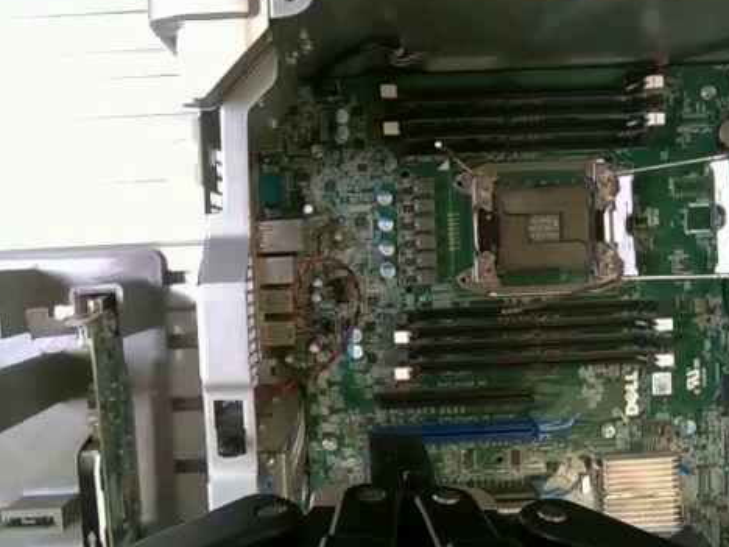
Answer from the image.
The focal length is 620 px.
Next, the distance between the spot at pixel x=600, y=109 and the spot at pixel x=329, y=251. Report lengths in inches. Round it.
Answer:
7 inches.
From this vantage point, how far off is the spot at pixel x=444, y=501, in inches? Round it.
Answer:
4 inches.
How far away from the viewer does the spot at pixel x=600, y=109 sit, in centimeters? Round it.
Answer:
36 centimeters.
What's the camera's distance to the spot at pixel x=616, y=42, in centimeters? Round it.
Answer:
33 centimeters.
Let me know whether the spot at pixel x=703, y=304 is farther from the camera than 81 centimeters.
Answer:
No.
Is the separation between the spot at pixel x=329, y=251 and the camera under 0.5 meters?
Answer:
Yes.
